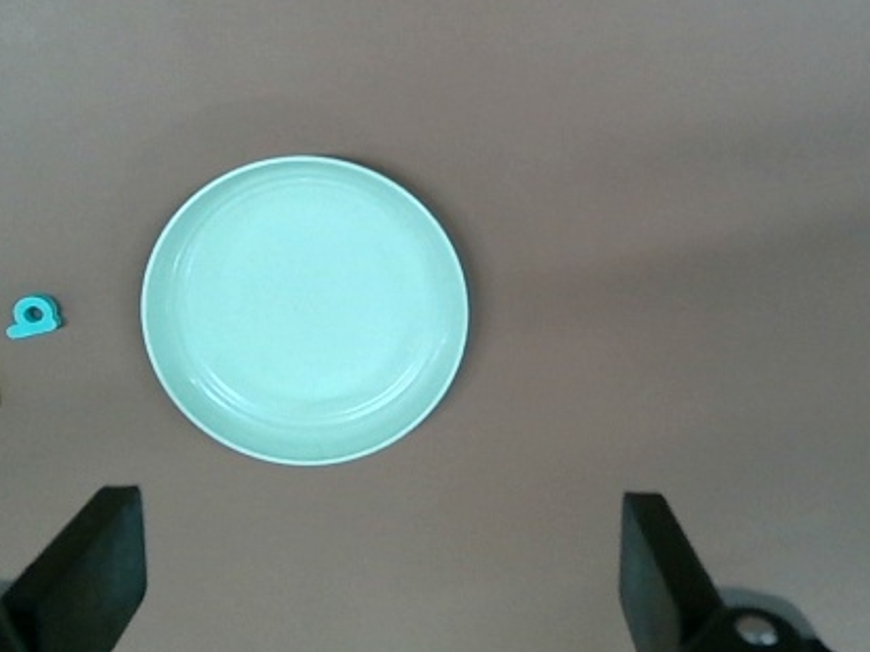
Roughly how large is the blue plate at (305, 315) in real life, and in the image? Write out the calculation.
Real size ≈ 19.8 cm
Edges: (141, 310), (466, 310)
Size in pixels = 466 - 141 = 325 px
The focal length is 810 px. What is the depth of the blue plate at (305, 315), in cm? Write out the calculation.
Depth = focal length * real size / size in pixels = 810 * 19.8 / 325 = 49.3 cm
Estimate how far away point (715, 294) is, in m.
0.532
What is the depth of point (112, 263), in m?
0.509
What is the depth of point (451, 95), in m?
0.497
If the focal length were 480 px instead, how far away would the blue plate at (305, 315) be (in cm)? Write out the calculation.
Depth = focal length * real size / size in pixels = 480 * 19.8 / 325 = 29.2 cm
